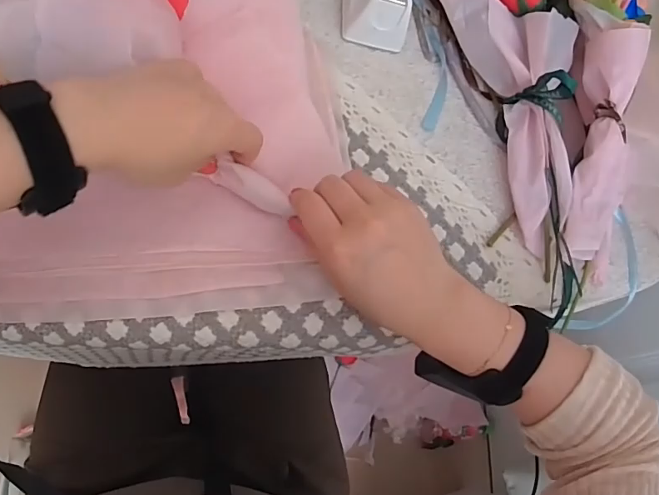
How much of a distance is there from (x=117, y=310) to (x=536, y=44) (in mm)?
397

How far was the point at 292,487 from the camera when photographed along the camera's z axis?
511 millimetres

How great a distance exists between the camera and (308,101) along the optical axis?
0.374 m

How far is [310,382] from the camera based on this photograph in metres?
0.694

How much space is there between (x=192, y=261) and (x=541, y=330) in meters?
0.238

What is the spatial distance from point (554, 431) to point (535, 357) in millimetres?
59

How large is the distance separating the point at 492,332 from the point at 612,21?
0.304 m

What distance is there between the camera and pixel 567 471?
318mm

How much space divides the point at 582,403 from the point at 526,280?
12.8cm

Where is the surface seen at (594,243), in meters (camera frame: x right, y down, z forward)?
(0.244, 0.004, 0.425)

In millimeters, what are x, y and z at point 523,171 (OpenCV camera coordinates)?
(166, -59, 411)

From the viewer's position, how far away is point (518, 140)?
0.415 metres

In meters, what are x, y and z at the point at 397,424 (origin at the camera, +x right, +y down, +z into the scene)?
(0.183, 0.441, 1.228)

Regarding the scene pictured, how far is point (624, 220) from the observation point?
0.473m

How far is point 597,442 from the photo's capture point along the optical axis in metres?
0.299

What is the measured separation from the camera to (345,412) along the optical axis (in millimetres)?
1218

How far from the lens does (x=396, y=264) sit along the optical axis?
0.974 feet
